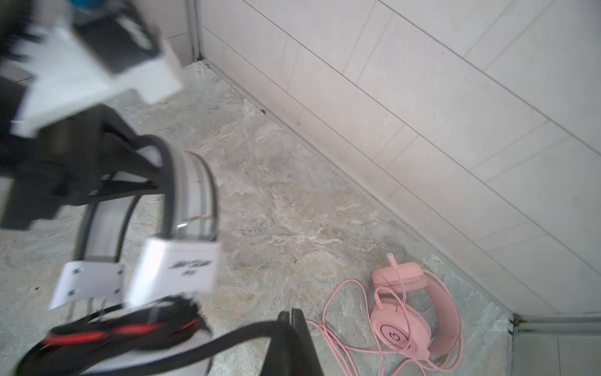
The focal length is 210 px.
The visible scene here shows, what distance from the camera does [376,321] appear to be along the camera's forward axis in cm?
40.5

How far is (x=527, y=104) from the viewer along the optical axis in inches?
13.17

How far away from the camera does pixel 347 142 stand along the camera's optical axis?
0.577m

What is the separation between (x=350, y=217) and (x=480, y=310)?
0.390 meters

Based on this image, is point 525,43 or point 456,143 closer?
point 525,43

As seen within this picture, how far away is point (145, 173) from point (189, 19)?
66.4 cm

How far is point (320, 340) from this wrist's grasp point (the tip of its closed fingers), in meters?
0.374

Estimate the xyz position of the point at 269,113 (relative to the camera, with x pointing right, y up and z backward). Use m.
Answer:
(-0.062, 0.259, -0.656)

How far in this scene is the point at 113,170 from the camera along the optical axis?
0.161 metres

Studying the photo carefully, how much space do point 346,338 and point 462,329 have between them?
306 millimetres

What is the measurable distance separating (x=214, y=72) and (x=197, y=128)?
0.761ft

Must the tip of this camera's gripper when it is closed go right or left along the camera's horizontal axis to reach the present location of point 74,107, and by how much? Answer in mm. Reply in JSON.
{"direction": "left", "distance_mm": 120}

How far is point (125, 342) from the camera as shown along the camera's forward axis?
0.372 feet

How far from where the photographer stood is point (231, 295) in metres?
0.400

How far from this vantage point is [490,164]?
0.411 metres

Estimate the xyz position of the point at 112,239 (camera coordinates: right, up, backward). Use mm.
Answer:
(-170, -33, -202)

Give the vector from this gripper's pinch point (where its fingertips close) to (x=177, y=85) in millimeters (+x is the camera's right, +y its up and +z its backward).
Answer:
(-69, 118, -37)

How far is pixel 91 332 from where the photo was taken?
0.116m

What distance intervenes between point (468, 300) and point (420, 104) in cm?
47.2

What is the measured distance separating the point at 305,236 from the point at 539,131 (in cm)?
44.0

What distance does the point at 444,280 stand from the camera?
543 millimetres

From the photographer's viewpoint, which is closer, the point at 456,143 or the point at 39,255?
the point at 39,255

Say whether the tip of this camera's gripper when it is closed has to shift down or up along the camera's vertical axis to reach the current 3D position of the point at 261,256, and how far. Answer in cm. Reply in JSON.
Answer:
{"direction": "down", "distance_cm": 5.6}

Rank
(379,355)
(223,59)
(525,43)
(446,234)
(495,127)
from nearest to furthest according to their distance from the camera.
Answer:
1. (525,43)
2. (495,127)
3. (379,355)
4. (446,234)
5. (223,59)

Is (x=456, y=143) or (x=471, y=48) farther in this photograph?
(x=456, y=143)

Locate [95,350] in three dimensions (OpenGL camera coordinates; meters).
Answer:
(-0.102, -0.072, -0.111)

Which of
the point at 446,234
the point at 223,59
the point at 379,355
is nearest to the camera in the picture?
the point at 379,355
